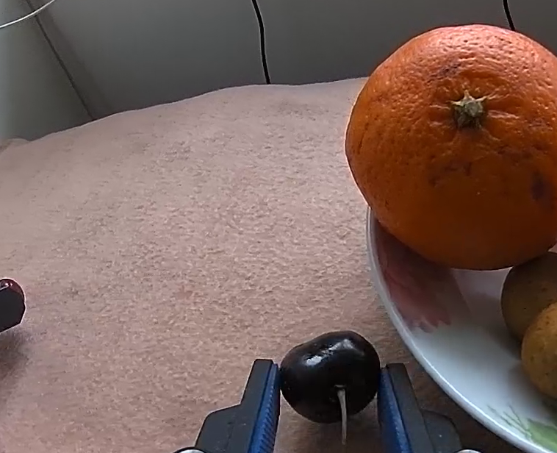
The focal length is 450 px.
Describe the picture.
A gripper's two fingers are around a dark, shiny cherry-like fruit with a stem, beside a white patterned dish holding a large orange and smaller brownish round items, all on a pinkish-tan fabric surface.
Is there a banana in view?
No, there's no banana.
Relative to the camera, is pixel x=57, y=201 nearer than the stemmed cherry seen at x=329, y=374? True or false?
False.
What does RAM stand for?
Random access memory
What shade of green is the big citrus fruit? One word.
Orange
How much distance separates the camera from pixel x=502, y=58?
9.8 cm.
